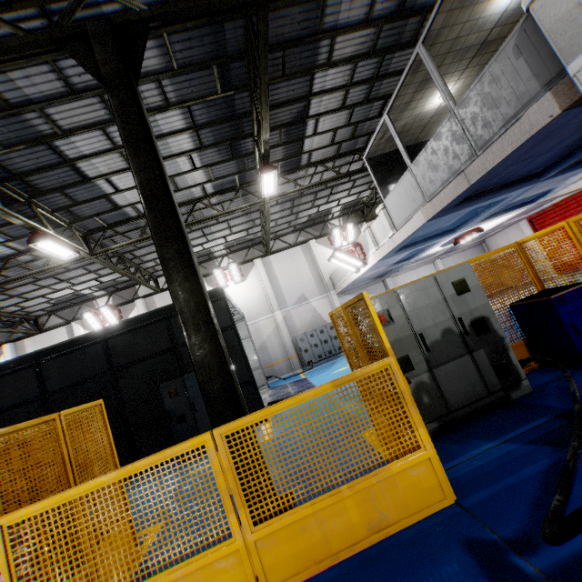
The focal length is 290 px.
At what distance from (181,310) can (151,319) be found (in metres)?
6.18

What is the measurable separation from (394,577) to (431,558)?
0.34 meters

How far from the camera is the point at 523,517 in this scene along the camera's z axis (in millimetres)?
2410

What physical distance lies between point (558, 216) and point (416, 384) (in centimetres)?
1835

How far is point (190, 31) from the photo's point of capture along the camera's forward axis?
6.49 m

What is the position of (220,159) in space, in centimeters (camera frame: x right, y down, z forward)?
(-263, -490, 1084)

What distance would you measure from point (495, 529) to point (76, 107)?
34.8ft

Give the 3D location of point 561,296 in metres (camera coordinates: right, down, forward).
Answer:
(4.27, 0.09, 4.59)

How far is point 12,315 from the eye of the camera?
16.6 m

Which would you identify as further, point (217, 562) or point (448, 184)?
point (448, 184)

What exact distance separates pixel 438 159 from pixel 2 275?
56.8 feet

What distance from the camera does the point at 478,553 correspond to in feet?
7.40

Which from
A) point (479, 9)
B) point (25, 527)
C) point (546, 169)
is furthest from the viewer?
point (546, 169)

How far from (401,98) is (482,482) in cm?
894

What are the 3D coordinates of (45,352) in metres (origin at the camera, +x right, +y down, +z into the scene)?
(-7.53, 1.89, 8.94)

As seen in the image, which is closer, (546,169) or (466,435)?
(466,435)

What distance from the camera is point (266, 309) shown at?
19469 millimetres

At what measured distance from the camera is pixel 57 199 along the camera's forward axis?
9.77m

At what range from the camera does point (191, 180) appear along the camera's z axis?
11367mm

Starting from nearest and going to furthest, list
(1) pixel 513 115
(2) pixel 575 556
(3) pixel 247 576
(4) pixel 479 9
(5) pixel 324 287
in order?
(2) pixel 575 556 → (3) pixel 247 576 → (1) pixel 513 115 → (4) pixel 479 9 → (5) pixel 324 287

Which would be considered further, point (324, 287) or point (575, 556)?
point (324, 287)

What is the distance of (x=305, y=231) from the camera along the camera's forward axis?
20750 mm

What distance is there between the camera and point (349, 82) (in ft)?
31.1
